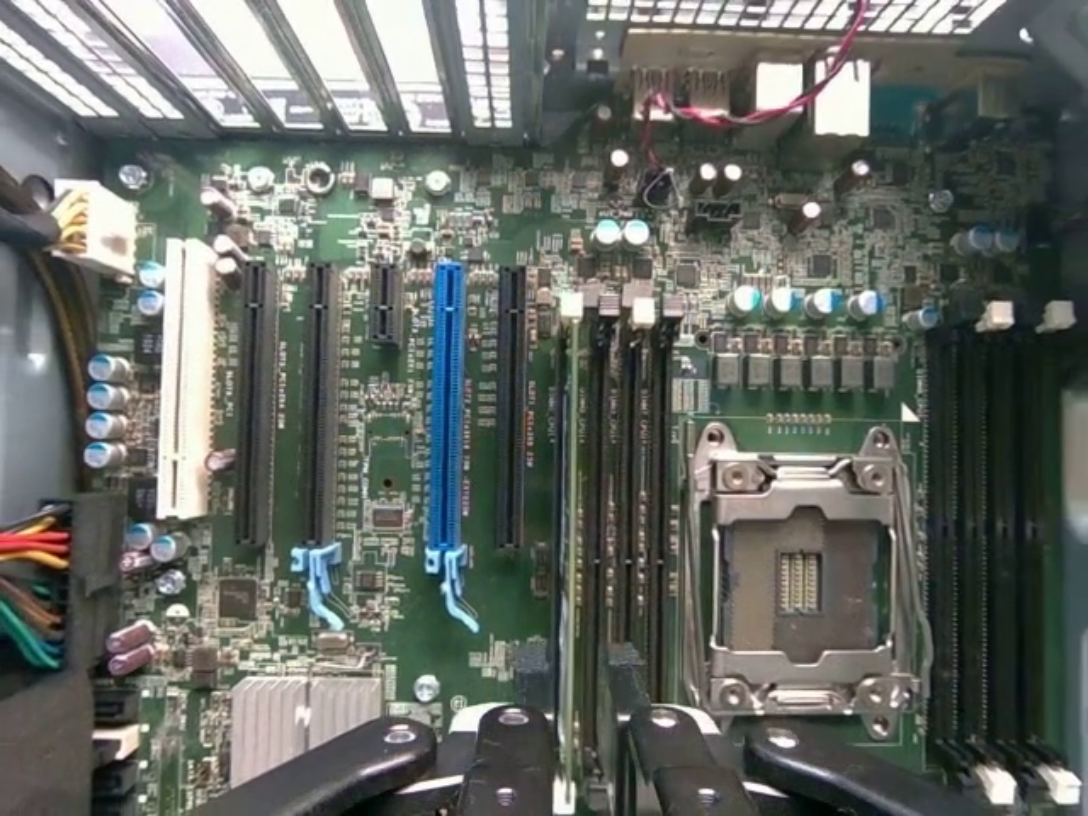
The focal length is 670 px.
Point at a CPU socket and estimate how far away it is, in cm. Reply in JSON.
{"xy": [799, 570], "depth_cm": 22.3}
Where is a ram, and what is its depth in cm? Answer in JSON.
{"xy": [572, 510], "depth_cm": 21.7}
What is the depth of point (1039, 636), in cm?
22.3
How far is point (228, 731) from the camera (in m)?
0.217
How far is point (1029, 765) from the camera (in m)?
0.214
